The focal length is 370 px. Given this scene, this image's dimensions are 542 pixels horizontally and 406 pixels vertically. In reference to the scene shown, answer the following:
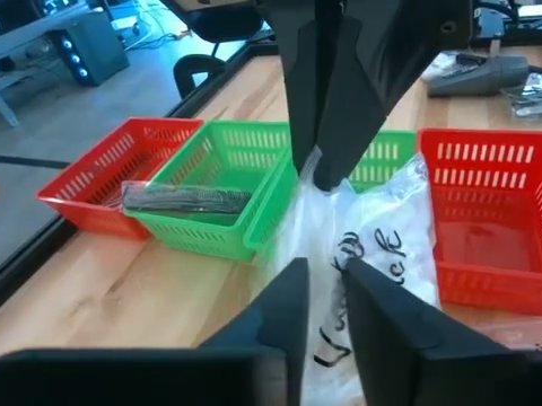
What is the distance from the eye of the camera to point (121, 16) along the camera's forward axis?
4.341 m

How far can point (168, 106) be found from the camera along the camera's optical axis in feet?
9.220

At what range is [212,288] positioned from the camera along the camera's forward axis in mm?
308

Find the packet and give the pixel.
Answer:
(393,226)

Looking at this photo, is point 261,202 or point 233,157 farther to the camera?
point 233,157

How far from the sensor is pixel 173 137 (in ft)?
1.468

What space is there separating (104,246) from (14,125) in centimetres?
345.1

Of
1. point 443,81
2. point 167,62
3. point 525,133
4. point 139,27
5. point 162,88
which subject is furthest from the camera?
point 139,27

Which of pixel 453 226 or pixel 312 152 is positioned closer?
pixel 312 152

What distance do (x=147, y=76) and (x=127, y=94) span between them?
13.87 inches

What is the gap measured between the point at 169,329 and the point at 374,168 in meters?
0.228

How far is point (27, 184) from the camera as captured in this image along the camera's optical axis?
2.376 meters

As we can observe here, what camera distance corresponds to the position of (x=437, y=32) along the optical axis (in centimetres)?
12.1

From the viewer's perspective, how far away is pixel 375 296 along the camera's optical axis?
0.251 ft

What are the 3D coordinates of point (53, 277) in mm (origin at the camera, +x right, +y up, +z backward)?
(-207, -72, -363)

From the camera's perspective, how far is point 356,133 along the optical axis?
11.5cm

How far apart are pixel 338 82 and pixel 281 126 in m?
0.269

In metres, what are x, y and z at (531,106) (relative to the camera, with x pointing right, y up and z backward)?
(0.288, 0.107, -0.382)
